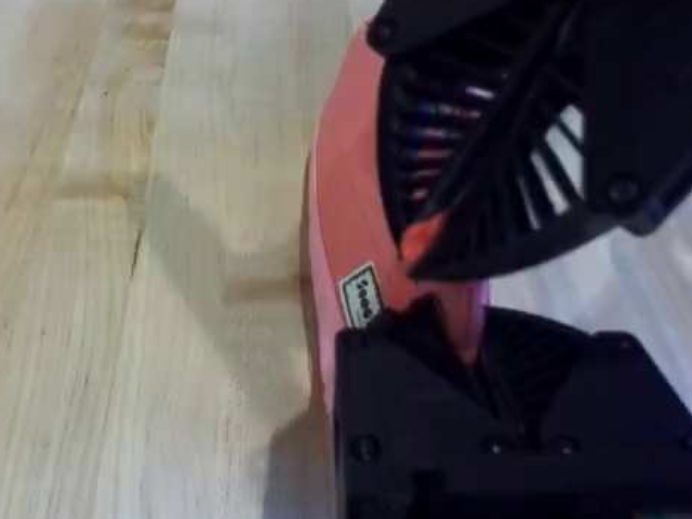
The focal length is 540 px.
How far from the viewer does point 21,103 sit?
30.8 cm

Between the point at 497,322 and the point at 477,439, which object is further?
the point at 497,322

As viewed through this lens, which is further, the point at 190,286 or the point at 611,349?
the point at 190,286

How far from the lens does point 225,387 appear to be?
9.57 inches

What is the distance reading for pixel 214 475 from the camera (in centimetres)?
22.2

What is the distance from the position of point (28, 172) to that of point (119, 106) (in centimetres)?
6.9

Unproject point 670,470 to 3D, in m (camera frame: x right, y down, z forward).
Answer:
(0.064, 0.041, 0.108)

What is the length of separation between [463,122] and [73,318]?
0.20 metres

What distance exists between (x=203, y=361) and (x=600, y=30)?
0.20m

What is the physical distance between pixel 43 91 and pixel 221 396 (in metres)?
0.22

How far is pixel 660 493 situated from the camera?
105 mm

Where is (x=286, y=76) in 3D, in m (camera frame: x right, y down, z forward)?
(-0.041, -0.125, 0.369)

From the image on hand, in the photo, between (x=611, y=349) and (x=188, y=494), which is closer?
(x=611, y=349)

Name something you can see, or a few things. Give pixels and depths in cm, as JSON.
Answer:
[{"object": "small white label", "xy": [365, 301], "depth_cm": 20.3}]

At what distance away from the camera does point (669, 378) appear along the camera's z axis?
0.30 metres

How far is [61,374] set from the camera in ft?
0.76

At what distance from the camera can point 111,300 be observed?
0.25 metres

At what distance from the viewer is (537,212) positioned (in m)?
0.13
